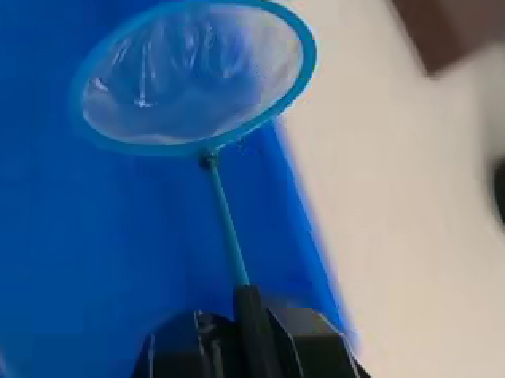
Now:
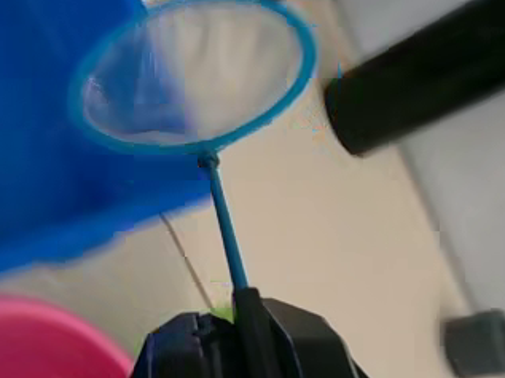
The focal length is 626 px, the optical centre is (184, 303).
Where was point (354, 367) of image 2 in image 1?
on the gripper
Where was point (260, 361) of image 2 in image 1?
on the gripper
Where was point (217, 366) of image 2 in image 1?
on the gripper
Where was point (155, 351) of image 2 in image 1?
on the gripper
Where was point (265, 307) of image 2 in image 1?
on the gripper
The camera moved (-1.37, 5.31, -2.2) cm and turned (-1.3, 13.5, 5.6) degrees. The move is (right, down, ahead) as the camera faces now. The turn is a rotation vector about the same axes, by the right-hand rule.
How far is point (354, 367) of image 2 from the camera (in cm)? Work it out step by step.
Match in image 1: it moves with the camera, so can't triangulate
Depth by eye ≈ 7.0 cm
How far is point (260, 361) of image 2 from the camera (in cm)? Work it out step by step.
Match in image 1: it moves with the camera, so can't triangulate
Depth by eye ≈ 7.2 cm
